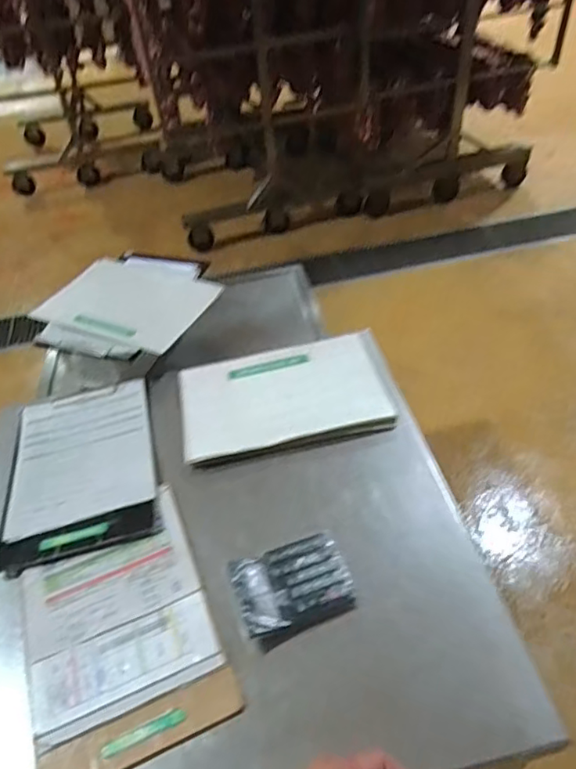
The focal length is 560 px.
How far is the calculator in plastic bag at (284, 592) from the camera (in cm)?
70.1
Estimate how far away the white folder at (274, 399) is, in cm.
94.9
